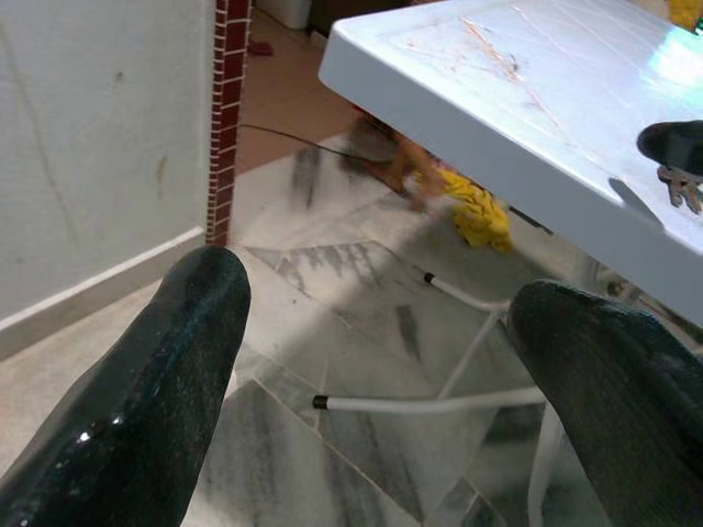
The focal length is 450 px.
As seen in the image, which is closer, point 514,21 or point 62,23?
point 514,21

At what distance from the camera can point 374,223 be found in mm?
1258

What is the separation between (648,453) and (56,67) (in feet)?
2.36

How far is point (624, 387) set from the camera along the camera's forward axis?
6.7cm

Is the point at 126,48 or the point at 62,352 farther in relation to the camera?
the point at 62,352

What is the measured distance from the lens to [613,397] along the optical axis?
0.227ft

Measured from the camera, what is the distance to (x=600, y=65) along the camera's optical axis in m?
0.47

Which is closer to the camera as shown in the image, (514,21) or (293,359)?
(514,21)

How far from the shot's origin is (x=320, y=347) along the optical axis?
3.085 feet

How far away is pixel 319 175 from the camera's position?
1.33 metres

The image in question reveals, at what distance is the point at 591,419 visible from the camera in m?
0.07

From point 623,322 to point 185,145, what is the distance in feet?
2.77

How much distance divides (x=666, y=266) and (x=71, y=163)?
0.74 metres

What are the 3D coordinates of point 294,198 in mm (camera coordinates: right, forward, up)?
(-159, 1234, 178)

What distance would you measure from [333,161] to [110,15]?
0.85m

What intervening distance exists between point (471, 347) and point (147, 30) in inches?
33.66

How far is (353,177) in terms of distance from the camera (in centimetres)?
137.9

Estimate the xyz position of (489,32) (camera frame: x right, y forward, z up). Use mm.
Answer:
(130, 421, 218)

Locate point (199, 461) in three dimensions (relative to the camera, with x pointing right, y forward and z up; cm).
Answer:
(-2.6, 7.7, -3.4)

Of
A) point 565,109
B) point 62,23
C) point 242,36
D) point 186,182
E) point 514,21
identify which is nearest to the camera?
point 565,109

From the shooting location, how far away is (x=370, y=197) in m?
1.34

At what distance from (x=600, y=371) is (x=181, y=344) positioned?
66 millimetres

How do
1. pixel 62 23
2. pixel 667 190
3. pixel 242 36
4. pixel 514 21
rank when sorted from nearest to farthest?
pixel 667 190 < pixel 514 21 < pixel 62 23 < pixel 242 36
